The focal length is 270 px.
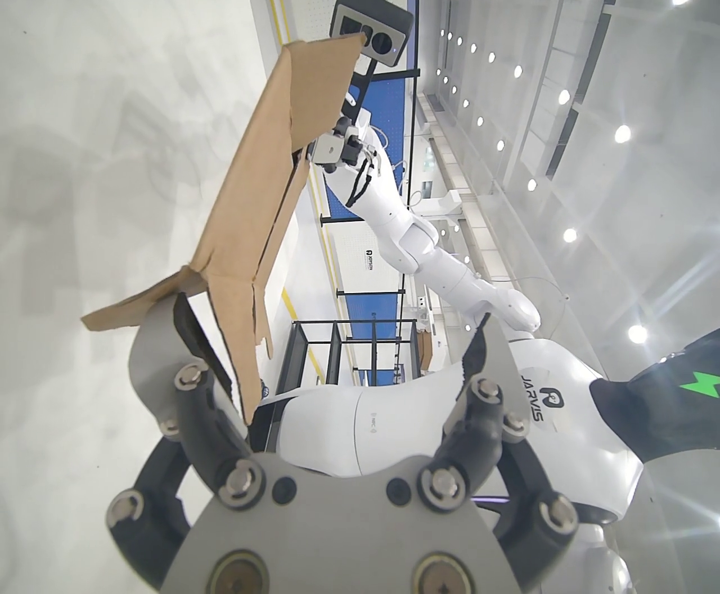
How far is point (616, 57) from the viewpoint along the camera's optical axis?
2626 mm

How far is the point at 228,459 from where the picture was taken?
6.6cm

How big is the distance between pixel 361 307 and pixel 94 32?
4.136m

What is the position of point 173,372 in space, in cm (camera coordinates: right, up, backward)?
(-5.2, -2.2, -8.1)

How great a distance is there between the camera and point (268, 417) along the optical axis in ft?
2.244

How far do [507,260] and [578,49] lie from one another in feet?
10.173

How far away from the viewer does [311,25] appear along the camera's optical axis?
212.6 centimetres

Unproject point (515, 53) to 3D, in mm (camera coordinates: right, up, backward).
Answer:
(2773, 4012, -4011)

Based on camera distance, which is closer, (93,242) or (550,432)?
(93,242)

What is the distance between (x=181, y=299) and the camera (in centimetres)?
10.3

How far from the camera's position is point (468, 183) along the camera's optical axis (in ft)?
18.354

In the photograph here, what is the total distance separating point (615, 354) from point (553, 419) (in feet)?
13.118

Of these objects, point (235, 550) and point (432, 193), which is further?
point (432, 193)

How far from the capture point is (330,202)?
10.960 feet

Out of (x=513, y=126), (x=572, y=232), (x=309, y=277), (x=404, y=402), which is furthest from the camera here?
(x=513, y=126)

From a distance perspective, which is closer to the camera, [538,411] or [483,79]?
[538,411]

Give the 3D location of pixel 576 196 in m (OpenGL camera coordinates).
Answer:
(3.148, 1.426, -3.476)

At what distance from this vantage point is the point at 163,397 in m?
0.078

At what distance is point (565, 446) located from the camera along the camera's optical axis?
1.155 feet

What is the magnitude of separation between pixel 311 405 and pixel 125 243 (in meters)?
0.494

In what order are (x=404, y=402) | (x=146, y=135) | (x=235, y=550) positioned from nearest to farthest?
(x=235, y=550), (x=146, y=135), (x=404, y=402)

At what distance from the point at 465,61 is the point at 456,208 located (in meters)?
2.991

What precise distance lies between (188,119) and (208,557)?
382 mm
